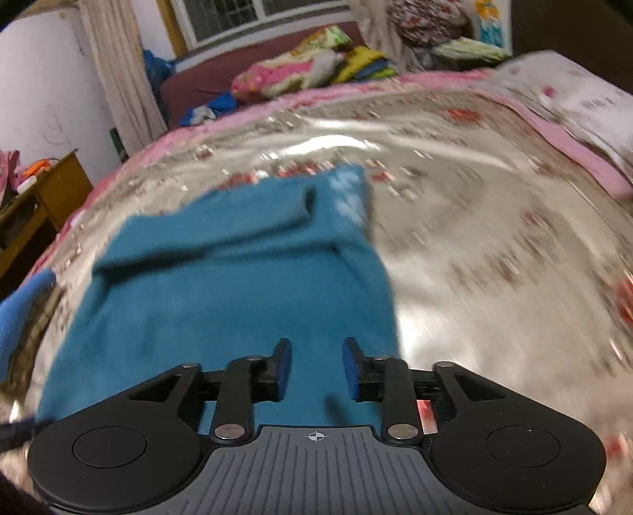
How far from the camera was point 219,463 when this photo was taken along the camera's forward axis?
1.78 inches

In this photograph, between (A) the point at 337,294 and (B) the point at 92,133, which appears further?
(B) the point at 92,133

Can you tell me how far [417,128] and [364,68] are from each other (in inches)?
48.56

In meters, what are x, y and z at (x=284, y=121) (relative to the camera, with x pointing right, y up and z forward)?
(-0.088, 0.408, 0.720)

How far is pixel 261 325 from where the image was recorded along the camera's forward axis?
0.839 ft

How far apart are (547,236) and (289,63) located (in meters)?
1.743

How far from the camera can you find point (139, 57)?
5.067ft

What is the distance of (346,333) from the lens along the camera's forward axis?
0.748 ft

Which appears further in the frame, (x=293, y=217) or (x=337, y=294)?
(x=293, y=217)

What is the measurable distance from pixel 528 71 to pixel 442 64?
98.4cm

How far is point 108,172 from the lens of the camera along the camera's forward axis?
6.299ft

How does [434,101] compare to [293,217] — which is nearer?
[293,217]

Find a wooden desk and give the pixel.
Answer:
(44, 198)

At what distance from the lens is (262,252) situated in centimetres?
32.0

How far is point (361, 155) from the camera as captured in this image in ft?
1.627

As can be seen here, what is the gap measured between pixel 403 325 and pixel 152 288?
293 millimetres

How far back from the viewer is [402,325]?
236 millimetres

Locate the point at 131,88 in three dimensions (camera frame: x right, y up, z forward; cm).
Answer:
(-145.0, 143.5, 162.2)

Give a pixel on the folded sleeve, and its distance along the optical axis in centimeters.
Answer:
[253,226], 34.1 centimeters
